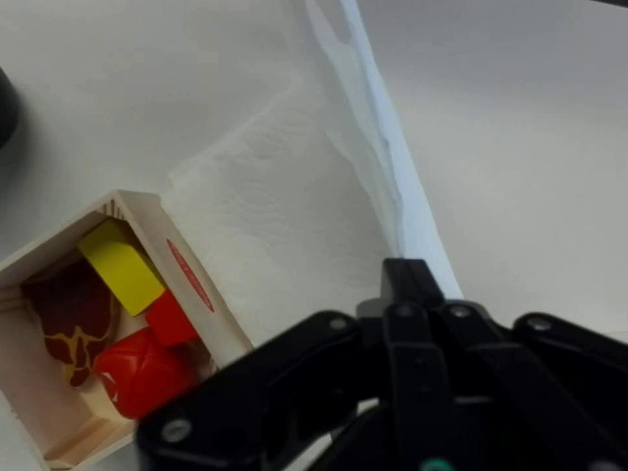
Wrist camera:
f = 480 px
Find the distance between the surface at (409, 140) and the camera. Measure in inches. 12.8
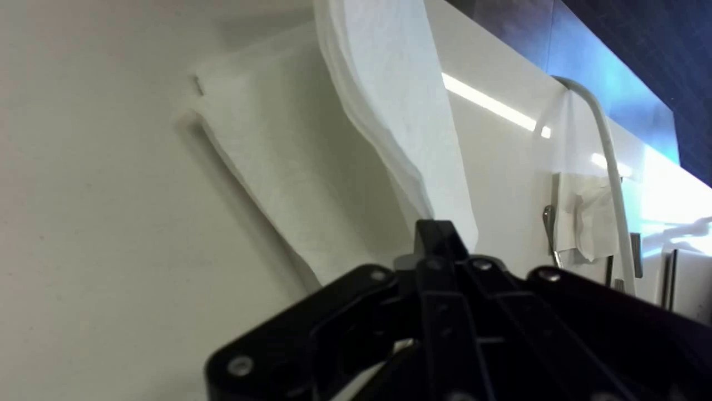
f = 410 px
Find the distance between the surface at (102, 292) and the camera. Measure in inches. 6.3
